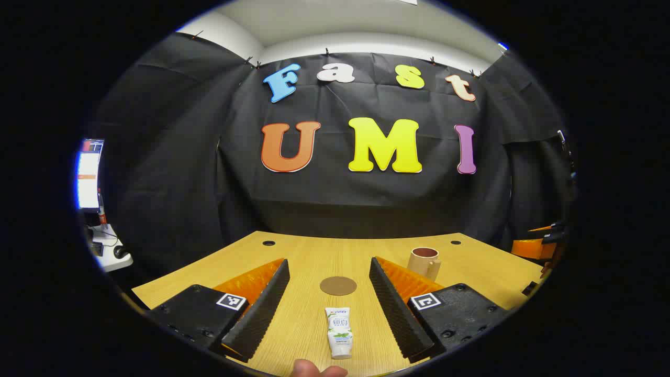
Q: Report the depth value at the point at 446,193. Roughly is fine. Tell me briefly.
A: I'd estimate 0.69 m.
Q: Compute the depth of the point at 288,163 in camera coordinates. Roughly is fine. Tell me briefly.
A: It's about 0.75 m away.
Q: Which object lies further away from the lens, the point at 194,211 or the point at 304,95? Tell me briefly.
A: The point at 304,95, it's more distant.
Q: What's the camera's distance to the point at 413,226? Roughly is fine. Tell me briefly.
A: Maybe 0.71 m.
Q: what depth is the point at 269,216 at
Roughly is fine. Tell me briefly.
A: That's 0.74 m.
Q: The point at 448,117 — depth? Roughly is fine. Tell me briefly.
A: Its depth is about 0.64 m.
